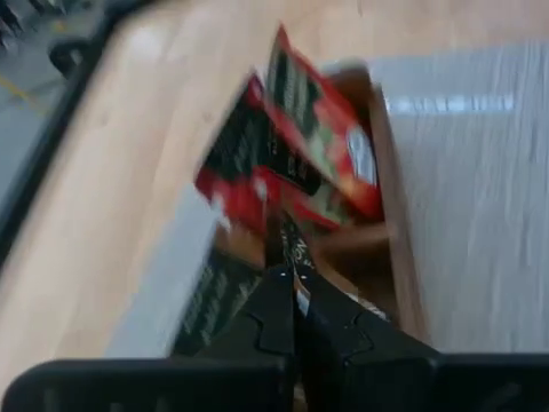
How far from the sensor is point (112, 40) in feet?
1.651

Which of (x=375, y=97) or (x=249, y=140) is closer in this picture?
(x=249, y=140)

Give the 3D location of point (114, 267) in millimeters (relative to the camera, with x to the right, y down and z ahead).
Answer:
(-118, 45, 265)

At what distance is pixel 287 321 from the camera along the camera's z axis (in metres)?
0.071

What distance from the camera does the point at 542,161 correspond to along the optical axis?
0.605ft

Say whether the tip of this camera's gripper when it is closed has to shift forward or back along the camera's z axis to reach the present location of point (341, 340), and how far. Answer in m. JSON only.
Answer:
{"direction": "back", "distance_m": 0.047}

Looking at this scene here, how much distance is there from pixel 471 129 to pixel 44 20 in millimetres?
4934

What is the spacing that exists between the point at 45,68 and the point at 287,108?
4052 millimetres

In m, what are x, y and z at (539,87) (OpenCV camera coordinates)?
(0.141, -0.063, 0.207)

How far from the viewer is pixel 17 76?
3539 mm

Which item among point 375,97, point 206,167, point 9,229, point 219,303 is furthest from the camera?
point 9,229

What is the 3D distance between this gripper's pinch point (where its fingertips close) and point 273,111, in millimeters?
60

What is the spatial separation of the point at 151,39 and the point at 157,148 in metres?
0.206

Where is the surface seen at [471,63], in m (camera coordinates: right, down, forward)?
(0.120, -0.087, 0.233)

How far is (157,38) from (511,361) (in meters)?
0.494

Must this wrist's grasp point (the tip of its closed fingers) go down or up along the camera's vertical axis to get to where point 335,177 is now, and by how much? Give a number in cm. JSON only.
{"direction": "up", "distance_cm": 3.1}

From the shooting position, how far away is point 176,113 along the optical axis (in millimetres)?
340

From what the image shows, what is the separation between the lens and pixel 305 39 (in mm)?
317

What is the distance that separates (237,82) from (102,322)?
0.221 m

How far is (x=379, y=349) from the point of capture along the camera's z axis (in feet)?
0.194

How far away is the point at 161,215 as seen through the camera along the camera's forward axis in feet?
0.900

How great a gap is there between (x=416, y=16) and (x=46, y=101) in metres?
3.384

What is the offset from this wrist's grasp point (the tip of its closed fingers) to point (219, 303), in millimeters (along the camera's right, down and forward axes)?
(-23, 15, 21)

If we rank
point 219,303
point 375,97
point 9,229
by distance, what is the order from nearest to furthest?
point 219,303 → point 375,97 → point 9,229

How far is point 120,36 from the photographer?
0.498 m

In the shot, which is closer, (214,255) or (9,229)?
(214,255)

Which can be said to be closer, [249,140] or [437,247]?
[249,140]
